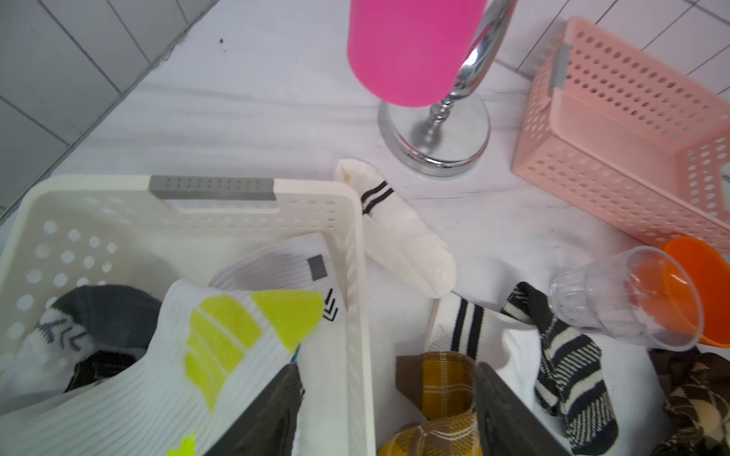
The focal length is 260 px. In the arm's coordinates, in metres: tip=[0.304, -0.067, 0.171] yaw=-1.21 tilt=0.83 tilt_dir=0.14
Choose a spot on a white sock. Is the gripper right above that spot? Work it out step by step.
White sock: at (404, 244)
Going straight down, the gripper lands at: (338, 344)
Error right in the image ≈ 0.063 m
Error up in the image ≈ 0.091 m
Image right, in the arm's axes = (cos(yaw), sin(yaw)) = (cos(-1.21), sin(-1.21)) = (0.353, -0.936)
Image up, in the arm's axes = (-sin(yaw), cos(yaw)) = (0.936, 0.353)
Move = error right × image right + error up × image up = 0.063 × (0.353, -0.936) + 0.091 × (0.936, 0.353) = (0.107, -0.027) m
Goal = tip + move = (0.304, -0.067) + (0.107, -0.027) = (0.411, -0.094) m
Length of the move = √(0.107² + (-0.027)²) = 0.110 m
Lined up (within 0.02 m)? 0.110 ≥ 0.02, so no
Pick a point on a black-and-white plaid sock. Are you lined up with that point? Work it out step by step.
Black-and-white plaid sock: at (571, 391)
Going straight down, the gripper lands at: (338, 344)
Error right in the image ≈ 0.218 m
Error up in the image ≈ -0.040 m
Image right, in the arm's axes = (cos(yaw), sin(yaw)) = (cos(-1.21), sin(-1.21)) = (0.353, -0.936)
Image up, in the arm's axes = (-sin(yaw), cos(yaw)) = (0.936, 0.353)
Move = error right × image right + error up × image up = 0.218 × (0.353, -0.936) + (-0.040) × (0.936, 0.353) = (0.040, -0.218) m
Goal = tip + move = (0.304, -0.067) + (0.040, -0.218) = (0.344, -0.285) m
Length of the move = √(0.040² + (-0.218)²) = 0.222 m
Lined up (within 0.02 m)? 0.222 ≥ 0.02, so no
